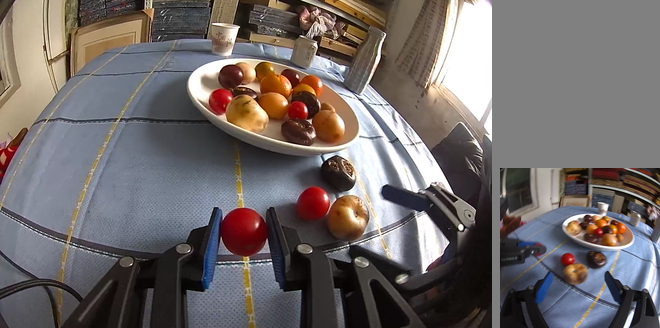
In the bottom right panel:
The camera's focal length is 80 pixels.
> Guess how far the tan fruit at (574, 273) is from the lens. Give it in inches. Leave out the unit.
4.9
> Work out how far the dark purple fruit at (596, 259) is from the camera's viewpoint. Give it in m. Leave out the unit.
0.156
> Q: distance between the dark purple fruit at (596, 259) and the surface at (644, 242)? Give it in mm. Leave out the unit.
282
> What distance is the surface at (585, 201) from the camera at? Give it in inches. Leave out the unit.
45.9
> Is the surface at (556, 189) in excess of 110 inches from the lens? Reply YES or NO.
NO
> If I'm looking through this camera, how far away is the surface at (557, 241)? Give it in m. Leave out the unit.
0.236
